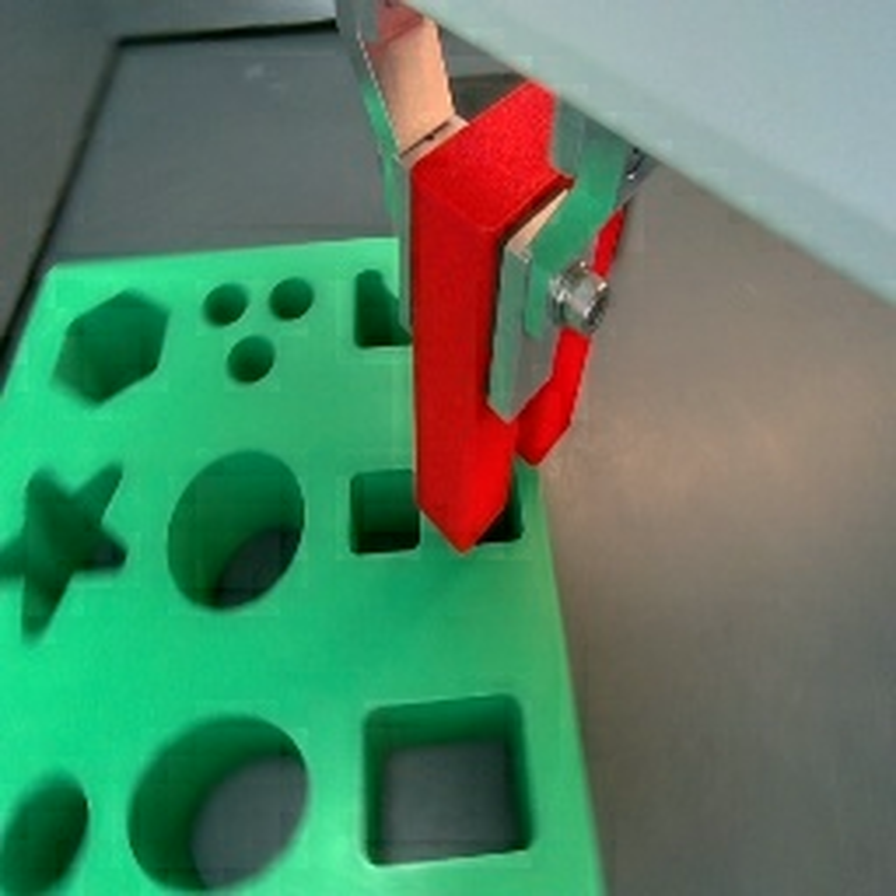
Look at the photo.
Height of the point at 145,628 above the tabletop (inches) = 1.9
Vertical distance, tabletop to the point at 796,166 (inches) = 7.8
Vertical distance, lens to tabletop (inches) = 9.3
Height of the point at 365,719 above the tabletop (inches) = 1.9
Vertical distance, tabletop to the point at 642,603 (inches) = 0.0
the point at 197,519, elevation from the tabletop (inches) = 1.3
